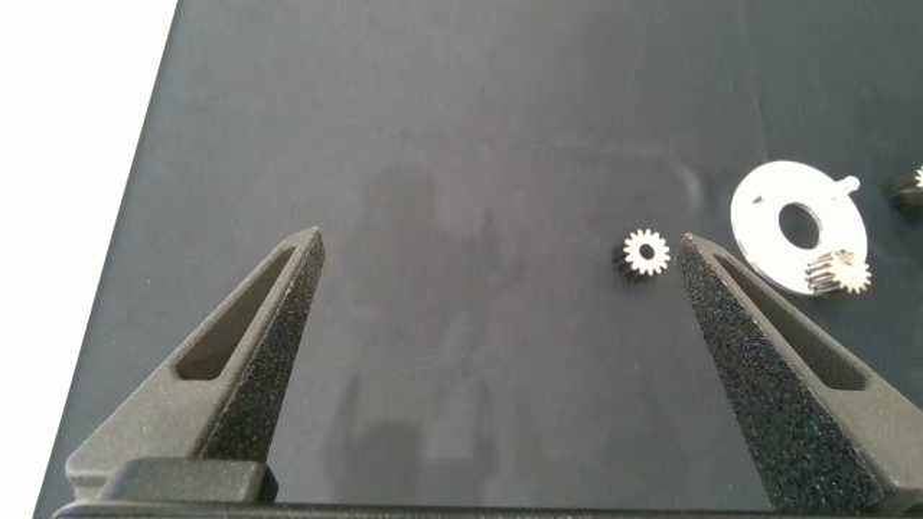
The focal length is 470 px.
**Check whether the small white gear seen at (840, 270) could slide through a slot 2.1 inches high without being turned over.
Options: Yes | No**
Yes

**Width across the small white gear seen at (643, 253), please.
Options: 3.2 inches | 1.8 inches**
1.8 inches

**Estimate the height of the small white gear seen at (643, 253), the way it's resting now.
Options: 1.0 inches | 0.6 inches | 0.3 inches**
1.0 inches

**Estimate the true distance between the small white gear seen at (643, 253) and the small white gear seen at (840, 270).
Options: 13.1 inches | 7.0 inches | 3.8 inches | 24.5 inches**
7.0 inches

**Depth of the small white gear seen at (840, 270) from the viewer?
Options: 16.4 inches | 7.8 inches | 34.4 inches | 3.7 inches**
16.4 inches

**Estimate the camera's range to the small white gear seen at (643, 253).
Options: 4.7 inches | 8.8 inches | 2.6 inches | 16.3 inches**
16.3 inches

